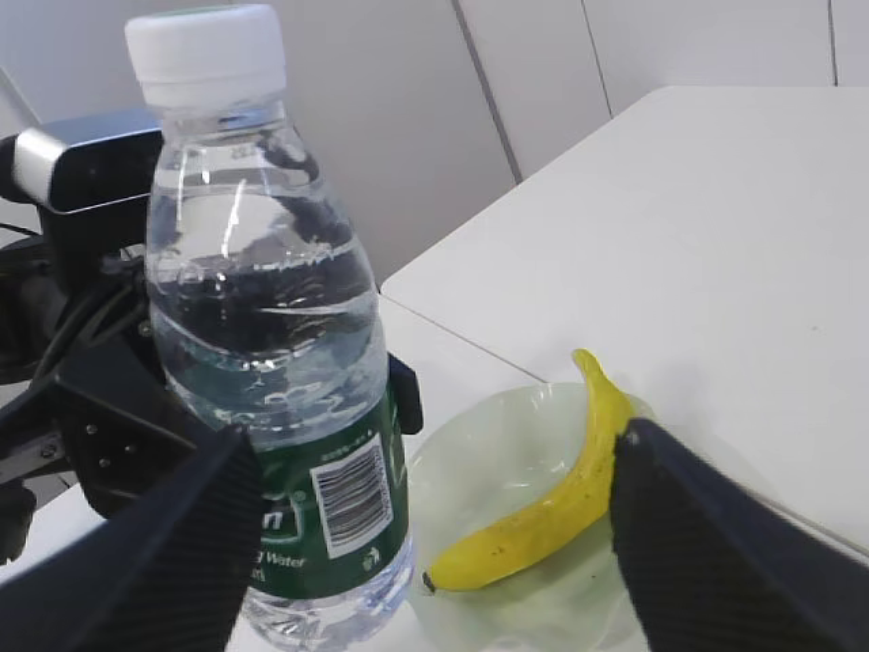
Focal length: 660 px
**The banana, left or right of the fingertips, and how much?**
Right 5.5 centimeters

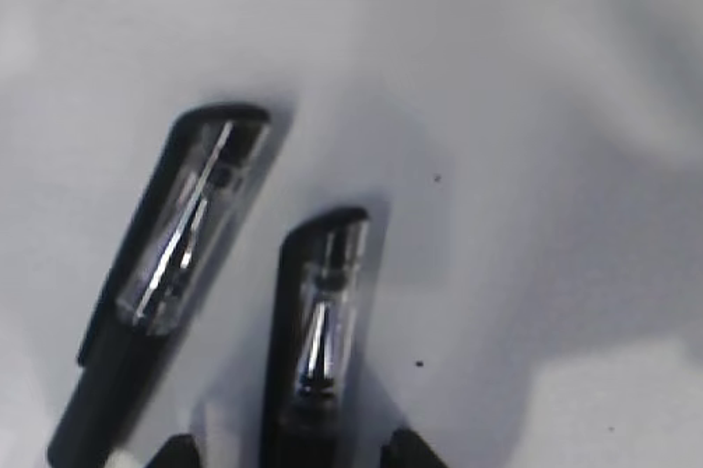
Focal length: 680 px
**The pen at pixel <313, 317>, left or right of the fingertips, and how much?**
Right 0.4 centimeters

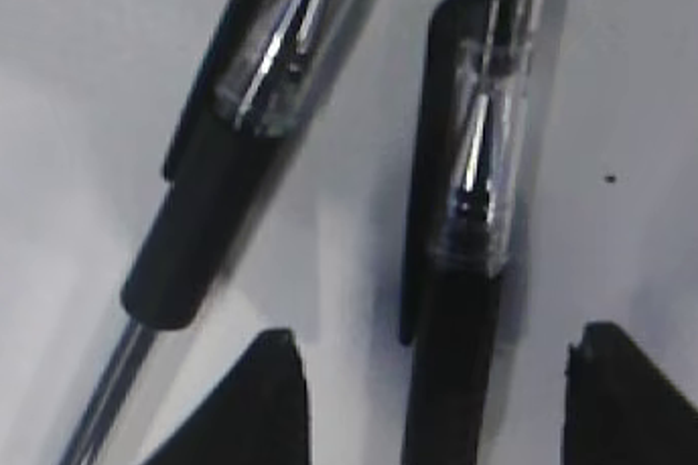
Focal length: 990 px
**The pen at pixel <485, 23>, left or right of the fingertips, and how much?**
Right 0.7 centimeters

